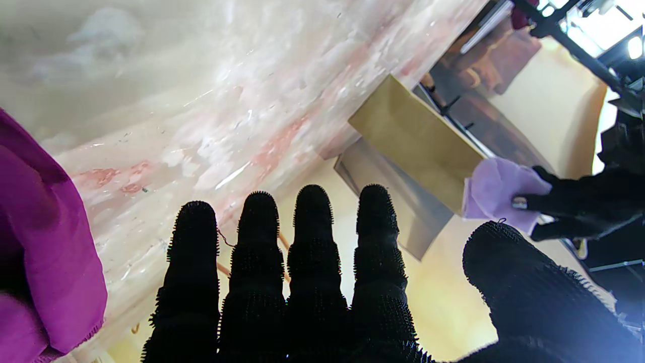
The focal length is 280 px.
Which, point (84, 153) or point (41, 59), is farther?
point (84, 153)

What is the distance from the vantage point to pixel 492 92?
5.182ft

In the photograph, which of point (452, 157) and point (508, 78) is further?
point (508, 78)

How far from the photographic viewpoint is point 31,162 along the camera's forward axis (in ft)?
0.315

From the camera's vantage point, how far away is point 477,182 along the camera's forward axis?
0.372 metres

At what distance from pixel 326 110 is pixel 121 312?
0.376 metres

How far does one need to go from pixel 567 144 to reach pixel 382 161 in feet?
4.934

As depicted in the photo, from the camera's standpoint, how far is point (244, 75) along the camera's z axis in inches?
6.56

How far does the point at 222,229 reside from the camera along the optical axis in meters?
0.427

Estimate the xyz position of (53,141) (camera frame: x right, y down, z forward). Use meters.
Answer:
(-0.102, -0.017, 0.105)

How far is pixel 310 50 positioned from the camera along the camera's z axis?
0.203 m

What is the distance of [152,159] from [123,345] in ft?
1.689

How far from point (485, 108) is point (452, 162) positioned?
1285 millimetres

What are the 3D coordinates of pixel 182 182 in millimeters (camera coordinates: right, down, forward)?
(-103, -2, 210)

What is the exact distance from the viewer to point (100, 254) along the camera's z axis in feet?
0.649

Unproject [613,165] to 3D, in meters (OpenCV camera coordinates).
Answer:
(0.317, -0.021, 0.290)

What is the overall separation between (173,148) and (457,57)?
184.4 cm

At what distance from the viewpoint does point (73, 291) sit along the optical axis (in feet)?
0.514

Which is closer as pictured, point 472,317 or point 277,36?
point 277,36

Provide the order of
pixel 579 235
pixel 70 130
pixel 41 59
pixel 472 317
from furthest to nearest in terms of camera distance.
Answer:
pixel 472 317
pixel 579 235
pixel 70 130
pixel 41 59

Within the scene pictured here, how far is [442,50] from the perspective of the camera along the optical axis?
0.721m

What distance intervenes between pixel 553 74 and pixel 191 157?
8.249 feet

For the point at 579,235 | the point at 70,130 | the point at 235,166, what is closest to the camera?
the point at 70,130
